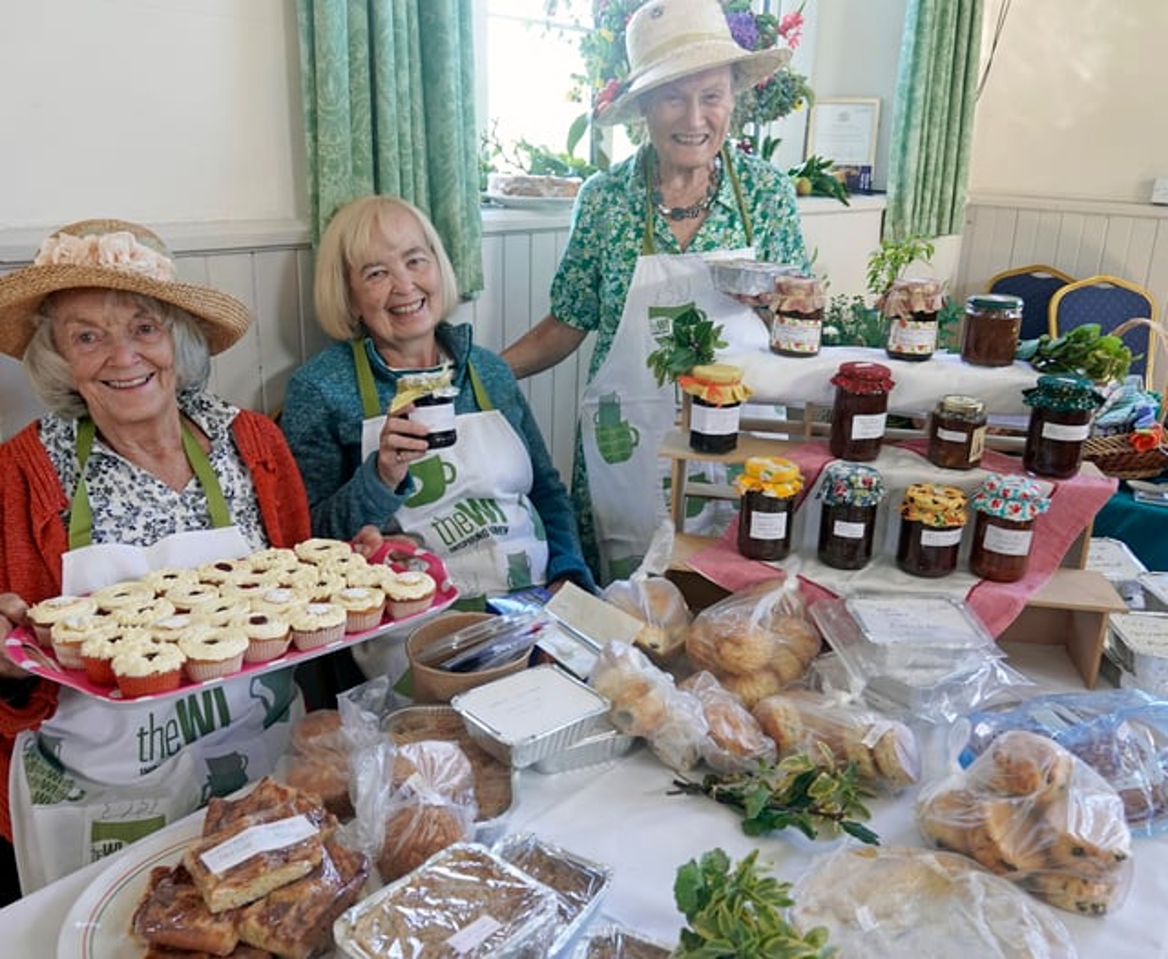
Operator: What distance separates the sprig of green leaves @ (x=792, y=797) from the camera?
Robot: The sprig of green leaves @ (x=792, y=797) sits about 1.40 m away.
Operator: What distance separates the surface at (x=68, y=13) from the camera?
Robot: The surface at (x=68, y=13) sits about 1.86 m away.
Operator: What distance separates the plastic bag of pastries @ (x=1035, y=822) from the camera?
Robot: The plastic bag of pastries @ (x=1035, y=822) sits about 1.33 m away.
Operator: What distance separates the jar with floral fabric lid @ (x=1004, y=526) from the camera?
Robot: The jar with floral fabric lid @ (x=1004, y=526) sits about 1.64 m away.
